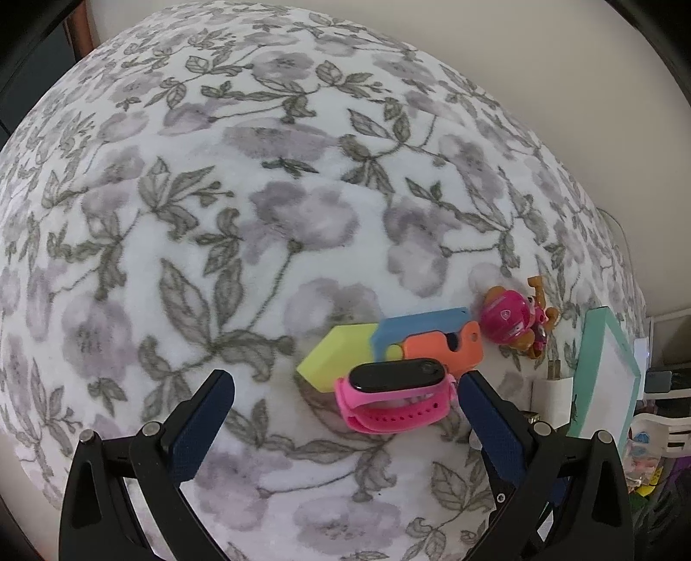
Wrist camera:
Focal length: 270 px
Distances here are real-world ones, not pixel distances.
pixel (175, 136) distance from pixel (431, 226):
0.207 m.
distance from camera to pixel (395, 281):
0.164 m.
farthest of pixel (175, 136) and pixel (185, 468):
Pixel (175, 136).
